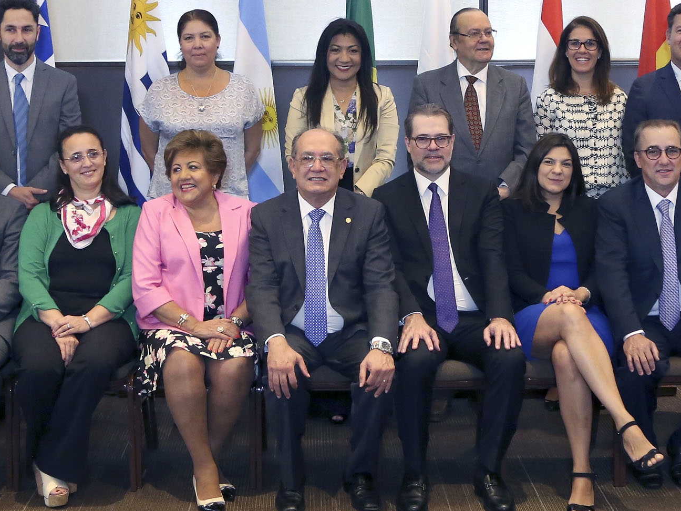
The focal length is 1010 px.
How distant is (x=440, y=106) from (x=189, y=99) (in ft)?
3.72

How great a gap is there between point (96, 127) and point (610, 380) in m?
3.33

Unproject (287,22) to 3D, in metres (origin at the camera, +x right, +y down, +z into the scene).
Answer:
(-0.29, -1.25, 5.43)

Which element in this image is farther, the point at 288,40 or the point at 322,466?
the point at 288,40

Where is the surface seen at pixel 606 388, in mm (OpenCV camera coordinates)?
(862, 429, 3286)

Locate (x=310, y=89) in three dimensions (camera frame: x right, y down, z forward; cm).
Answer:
(-13, -69, 421)

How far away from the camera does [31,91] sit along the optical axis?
444 centimetres

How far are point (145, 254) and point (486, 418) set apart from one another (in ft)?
4.20

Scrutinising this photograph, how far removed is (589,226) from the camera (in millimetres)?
3678

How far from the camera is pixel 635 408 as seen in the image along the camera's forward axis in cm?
345

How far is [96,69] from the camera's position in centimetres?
542

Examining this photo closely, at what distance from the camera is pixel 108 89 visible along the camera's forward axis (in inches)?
214

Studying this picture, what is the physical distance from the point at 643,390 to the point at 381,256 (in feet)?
3.29

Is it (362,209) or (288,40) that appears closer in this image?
(362,209)

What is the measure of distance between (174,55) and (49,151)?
1.19 meters

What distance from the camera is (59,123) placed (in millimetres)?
4444

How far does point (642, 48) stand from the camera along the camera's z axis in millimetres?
5251

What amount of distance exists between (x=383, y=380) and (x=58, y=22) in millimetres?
3178

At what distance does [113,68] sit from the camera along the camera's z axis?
543 centimetres

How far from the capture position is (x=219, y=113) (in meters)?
4.28

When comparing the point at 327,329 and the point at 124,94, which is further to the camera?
the point at 124,94
